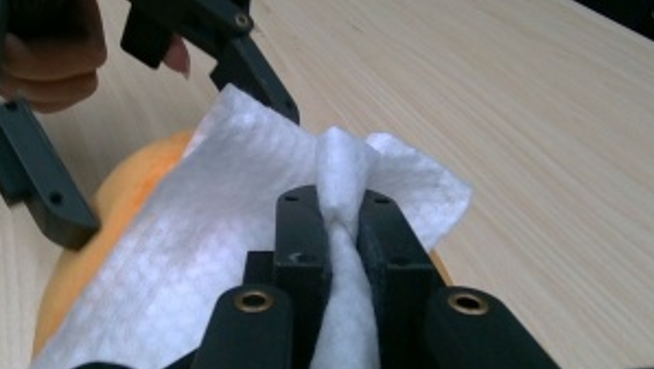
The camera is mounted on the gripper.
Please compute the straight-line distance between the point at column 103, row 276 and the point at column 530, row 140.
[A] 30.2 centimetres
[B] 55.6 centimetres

A

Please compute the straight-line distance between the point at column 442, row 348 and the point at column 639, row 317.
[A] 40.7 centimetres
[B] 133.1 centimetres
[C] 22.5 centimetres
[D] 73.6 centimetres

C

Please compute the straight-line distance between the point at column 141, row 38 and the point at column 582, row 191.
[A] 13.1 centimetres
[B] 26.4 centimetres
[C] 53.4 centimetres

B

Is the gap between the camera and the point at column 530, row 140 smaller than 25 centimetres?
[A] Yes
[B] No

B

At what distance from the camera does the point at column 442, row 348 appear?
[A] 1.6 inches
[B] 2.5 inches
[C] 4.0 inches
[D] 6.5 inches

B

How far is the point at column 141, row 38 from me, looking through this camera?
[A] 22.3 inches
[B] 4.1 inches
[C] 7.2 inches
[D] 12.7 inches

C

